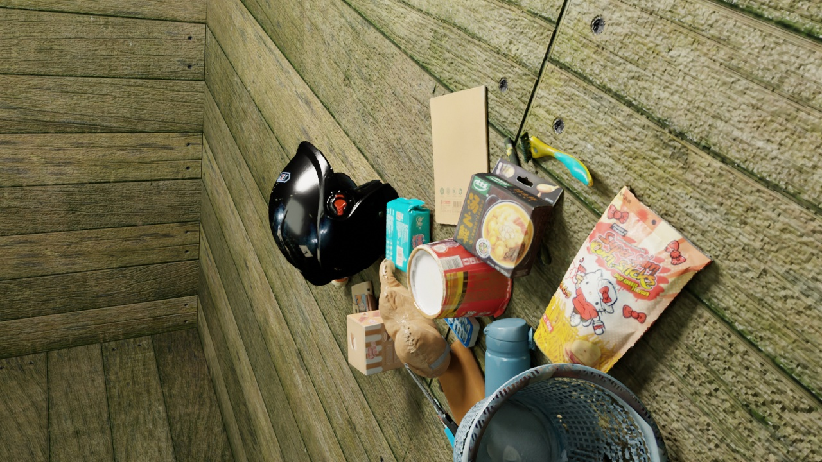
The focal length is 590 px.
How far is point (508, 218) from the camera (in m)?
0.754
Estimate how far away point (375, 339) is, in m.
1.038
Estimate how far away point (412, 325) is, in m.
0.941
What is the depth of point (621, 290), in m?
0.618
